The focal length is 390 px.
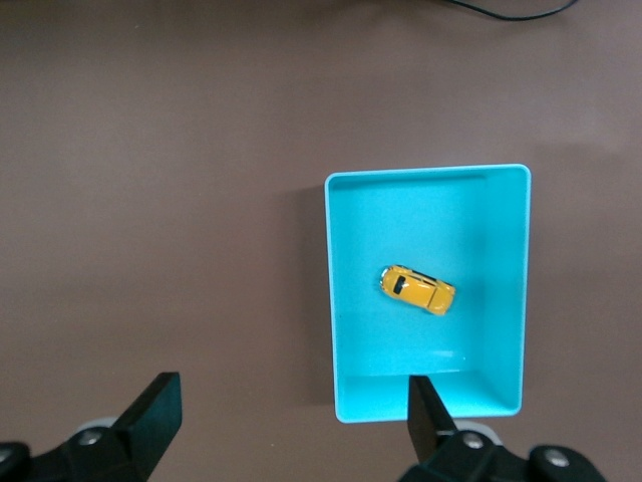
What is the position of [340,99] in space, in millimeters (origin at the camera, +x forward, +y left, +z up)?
(536, -23, 197)

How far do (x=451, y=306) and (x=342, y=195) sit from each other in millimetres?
233

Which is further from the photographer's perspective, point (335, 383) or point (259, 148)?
point (259, 148)

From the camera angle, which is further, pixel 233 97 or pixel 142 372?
pixel 142 372

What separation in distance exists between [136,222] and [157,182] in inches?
2.64

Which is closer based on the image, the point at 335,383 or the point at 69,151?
the point at 335,383

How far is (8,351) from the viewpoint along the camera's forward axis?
59.2 cm

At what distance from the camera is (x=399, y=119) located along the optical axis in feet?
1.769

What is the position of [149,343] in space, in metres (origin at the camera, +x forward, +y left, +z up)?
(0.590, 0.265, -0.155)

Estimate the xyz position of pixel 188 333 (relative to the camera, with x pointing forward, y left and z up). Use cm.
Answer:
(58.7, 20.5, -13.8)

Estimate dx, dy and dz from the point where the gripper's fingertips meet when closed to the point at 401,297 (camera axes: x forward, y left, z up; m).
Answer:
(0.376, -0.119, -0.017)

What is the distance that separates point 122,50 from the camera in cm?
52.7

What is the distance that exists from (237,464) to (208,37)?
2.108ft

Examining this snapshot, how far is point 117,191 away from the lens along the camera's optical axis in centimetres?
55.5

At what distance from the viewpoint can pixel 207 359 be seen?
59.3 centimetres

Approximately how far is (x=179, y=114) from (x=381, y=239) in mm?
336

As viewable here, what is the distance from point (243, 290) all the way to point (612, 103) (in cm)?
58.5

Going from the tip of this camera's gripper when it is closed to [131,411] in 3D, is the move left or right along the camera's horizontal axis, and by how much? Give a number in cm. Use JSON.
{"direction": "left", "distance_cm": 4.9}

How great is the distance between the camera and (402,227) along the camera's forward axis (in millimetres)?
563

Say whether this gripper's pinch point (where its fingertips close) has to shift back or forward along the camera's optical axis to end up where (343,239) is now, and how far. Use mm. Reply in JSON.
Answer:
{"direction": "forward", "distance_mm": 402}

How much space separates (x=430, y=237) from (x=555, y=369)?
28.7 centimetres

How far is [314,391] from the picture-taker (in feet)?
1.971

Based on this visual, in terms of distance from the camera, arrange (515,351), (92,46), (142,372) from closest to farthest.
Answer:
(515,351) → (92,46) → (142,372)

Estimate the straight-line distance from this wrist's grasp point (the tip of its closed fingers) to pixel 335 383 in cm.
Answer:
35.4

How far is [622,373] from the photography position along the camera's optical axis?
593 mm

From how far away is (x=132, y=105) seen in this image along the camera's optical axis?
537 millimetres

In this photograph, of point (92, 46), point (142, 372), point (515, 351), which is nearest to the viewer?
point (515, 351)
